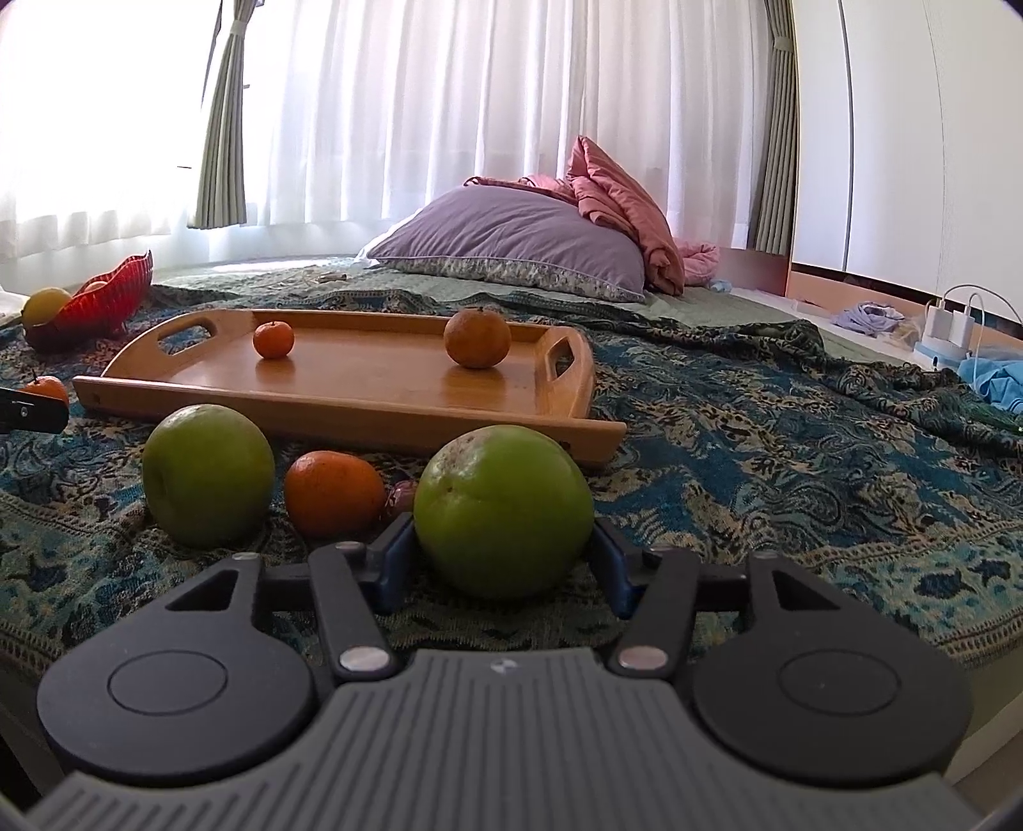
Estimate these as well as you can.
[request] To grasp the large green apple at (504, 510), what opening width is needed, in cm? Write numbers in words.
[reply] Five centimetres
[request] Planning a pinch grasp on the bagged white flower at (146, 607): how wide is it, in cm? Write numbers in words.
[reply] No bagged white flower in view
